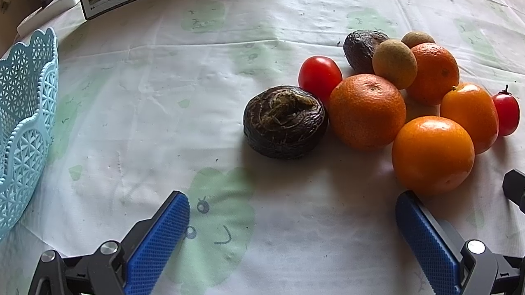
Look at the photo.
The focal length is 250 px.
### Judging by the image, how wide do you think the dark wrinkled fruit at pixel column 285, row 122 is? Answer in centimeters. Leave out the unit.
4.0

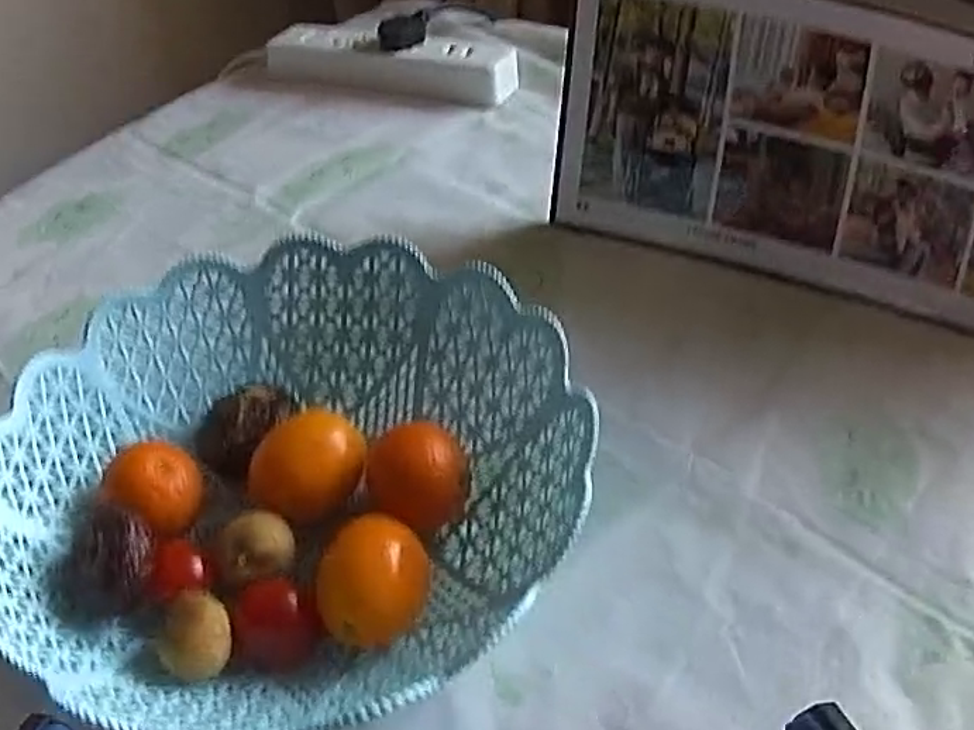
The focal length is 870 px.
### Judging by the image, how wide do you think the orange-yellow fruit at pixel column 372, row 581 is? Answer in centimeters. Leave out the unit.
3.5

